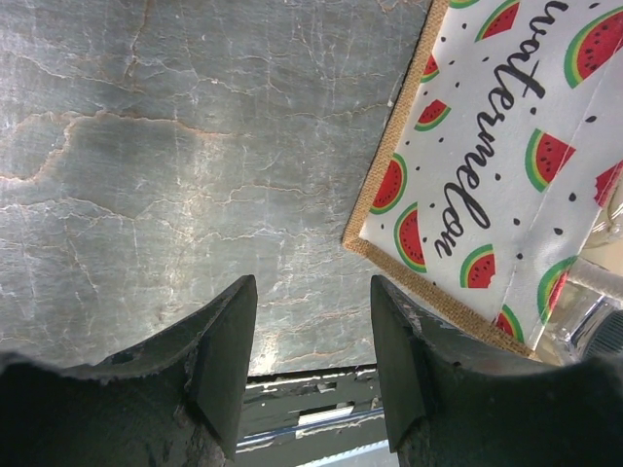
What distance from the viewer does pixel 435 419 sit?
0.069 m

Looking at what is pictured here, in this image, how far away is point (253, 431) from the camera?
0.337 meters

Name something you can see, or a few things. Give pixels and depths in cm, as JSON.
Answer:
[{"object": "bare tabletop", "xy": [311, 287], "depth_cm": 30.7}]

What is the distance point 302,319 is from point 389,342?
215mm

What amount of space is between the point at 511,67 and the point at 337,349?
0.870ft

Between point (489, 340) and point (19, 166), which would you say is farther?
point (489, 340)

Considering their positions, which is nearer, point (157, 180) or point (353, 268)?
point (157, 180)

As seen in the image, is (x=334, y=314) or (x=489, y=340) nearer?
(x=489, y=340)

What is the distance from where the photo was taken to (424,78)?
0.271m

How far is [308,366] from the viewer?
34.4 cm

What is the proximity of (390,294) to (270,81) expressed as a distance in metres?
0.160

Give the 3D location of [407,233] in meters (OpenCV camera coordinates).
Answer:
(0.062, 0.000, 0.262)

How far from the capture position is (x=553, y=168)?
0.185m

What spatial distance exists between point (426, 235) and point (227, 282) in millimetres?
139

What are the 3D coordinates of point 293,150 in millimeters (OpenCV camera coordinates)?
(-16, -54, 249)

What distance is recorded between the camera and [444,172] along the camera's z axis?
0.241 metres

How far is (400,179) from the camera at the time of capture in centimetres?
27.7

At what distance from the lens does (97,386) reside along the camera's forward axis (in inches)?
1.69
